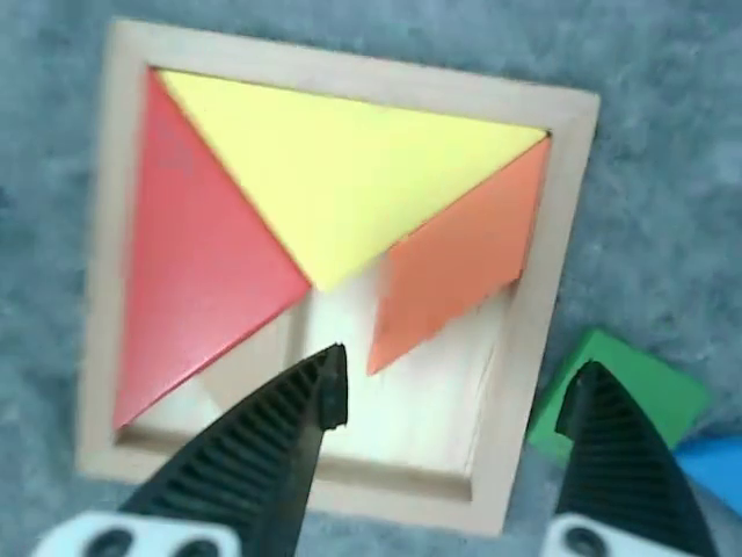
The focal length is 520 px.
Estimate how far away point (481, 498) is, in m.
0.148
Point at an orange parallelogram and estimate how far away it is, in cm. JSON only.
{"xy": [459, 266], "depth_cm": 13.5}
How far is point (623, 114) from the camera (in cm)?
13.7
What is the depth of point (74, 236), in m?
0.145
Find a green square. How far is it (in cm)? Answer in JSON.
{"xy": [656, 391], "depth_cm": 14.0}
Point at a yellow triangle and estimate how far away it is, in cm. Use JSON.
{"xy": [347, 173], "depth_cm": 13.2}
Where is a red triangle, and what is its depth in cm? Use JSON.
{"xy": [196, 254], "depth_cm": 13.6}
